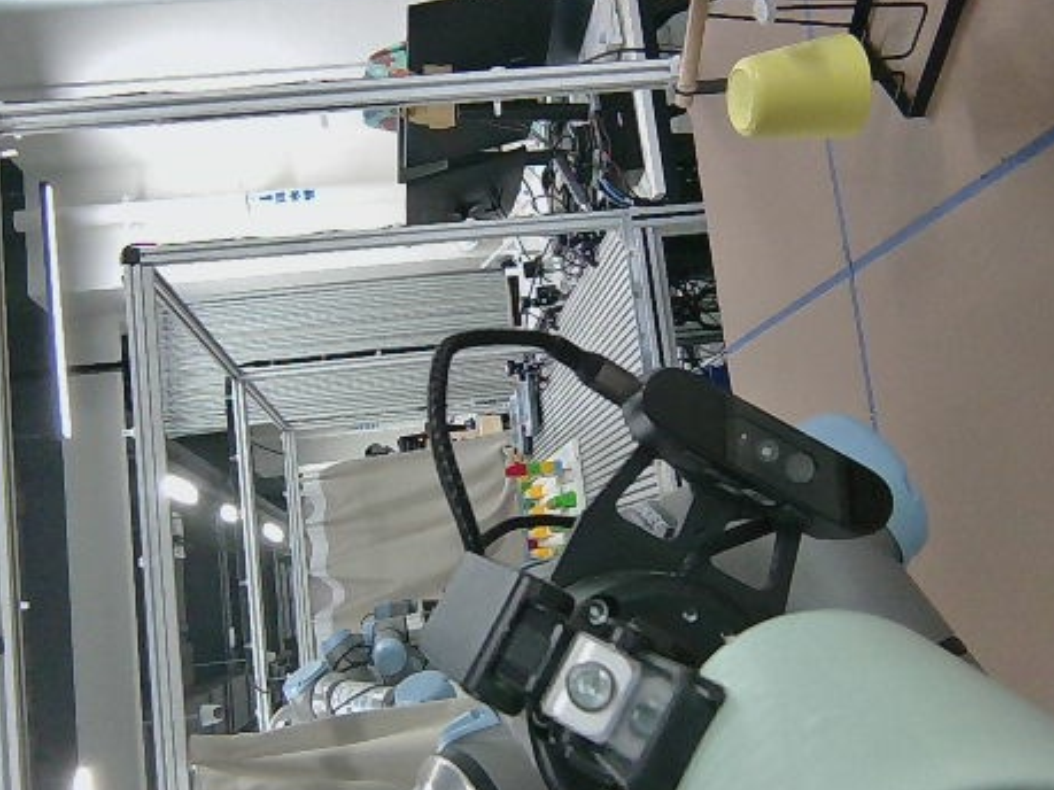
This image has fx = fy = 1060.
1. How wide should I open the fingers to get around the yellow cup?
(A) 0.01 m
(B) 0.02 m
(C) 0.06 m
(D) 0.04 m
(C)
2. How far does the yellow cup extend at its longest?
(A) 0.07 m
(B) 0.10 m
(B)
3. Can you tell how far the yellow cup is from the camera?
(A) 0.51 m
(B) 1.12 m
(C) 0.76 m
(C)
